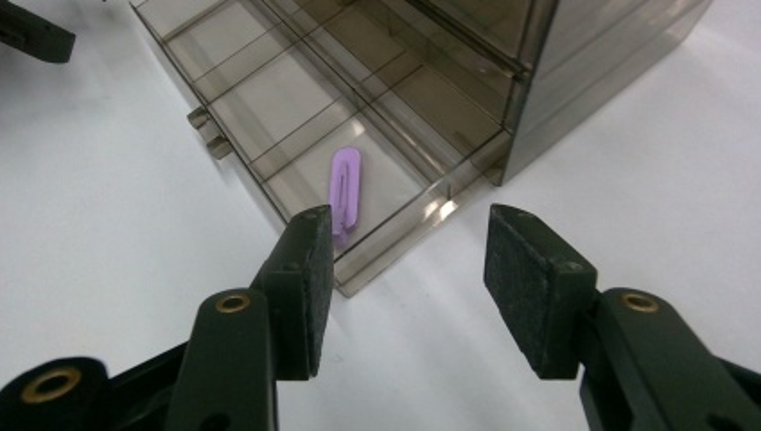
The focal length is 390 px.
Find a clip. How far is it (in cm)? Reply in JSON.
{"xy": [347, 193], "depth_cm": 18.9}
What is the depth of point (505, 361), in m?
0.154
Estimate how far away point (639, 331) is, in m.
0.060
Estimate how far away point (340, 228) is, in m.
0.179
